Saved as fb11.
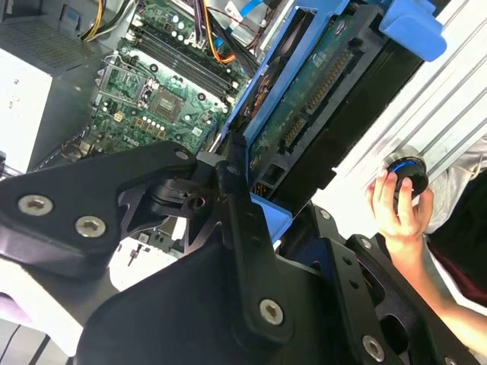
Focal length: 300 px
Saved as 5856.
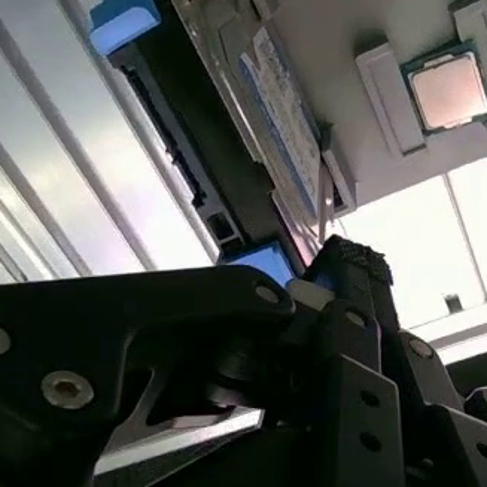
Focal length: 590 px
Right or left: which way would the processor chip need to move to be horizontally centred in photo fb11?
Right

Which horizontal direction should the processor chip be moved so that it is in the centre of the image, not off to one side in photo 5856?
Left

